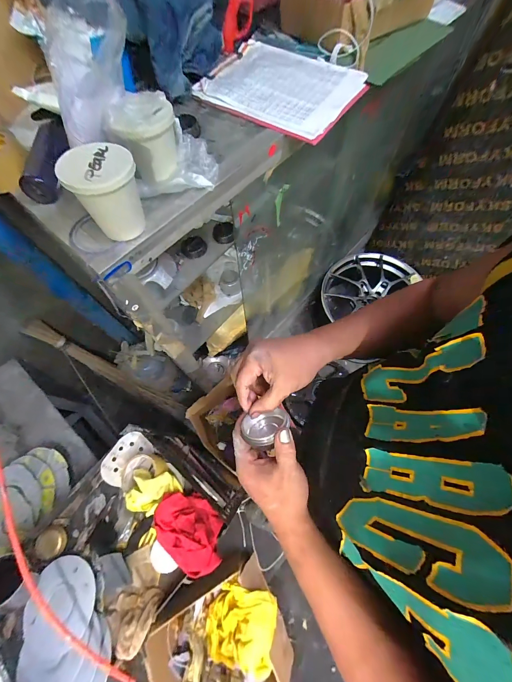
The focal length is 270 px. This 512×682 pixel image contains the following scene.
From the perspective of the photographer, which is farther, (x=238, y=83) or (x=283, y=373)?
(x=238, y=83)

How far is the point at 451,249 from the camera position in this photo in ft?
5.076

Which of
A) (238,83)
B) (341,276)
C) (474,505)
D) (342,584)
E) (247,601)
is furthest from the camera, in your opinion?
(341,276)

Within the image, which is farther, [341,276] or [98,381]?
[341,276]

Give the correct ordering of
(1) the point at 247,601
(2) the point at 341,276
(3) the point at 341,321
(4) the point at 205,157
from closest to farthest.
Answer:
(3) the point at 341,321 → (4) the point at 205,157 → (1) the point at 247,601 → (2) the point at 341,276

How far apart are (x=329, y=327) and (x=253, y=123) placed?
1.431 ft

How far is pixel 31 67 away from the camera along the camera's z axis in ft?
1.573

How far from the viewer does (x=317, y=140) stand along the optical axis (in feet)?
1.688

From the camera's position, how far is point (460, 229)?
1478 millimetres

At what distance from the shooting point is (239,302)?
3.146 ft

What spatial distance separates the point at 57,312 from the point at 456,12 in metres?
1.491

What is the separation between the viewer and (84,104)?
335 mm

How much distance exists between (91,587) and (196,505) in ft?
0.871

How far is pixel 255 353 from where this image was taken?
33.1 cm

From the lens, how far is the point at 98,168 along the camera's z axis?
0.337 meters

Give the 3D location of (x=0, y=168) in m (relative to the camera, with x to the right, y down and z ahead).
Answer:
(-0.426, -0.288, 0.449)

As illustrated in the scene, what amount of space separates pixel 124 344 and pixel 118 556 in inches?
25.02

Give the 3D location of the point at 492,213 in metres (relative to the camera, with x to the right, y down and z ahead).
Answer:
(1.201, -0.651, 1.372)

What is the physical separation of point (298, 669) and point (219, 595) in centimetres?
48.8

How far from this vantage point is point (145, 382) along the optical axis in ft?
3.835

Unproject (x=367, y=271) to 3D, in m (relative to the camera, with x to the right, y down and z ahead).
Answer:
(0.593, -0.370, 1.439)

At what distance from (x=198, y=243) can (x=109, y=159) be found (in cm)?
34.0
